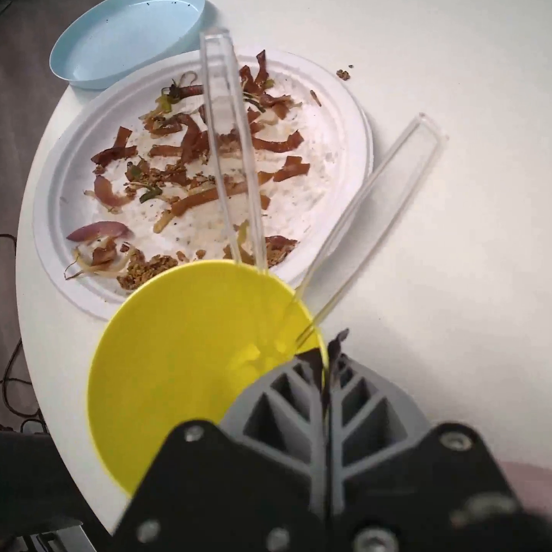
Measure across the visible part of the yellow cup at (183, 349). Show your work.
Actual size ~ 8.6 cm
Endpoints: (90, 431), (270, 274)
Apparent size = sqrt((270 - 90)**2 + (431 - 274)**2) = 239 px
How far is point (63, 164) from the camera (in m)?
0.280
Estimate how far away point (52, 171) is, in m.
0.273
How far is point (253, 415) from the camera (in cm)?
8.8
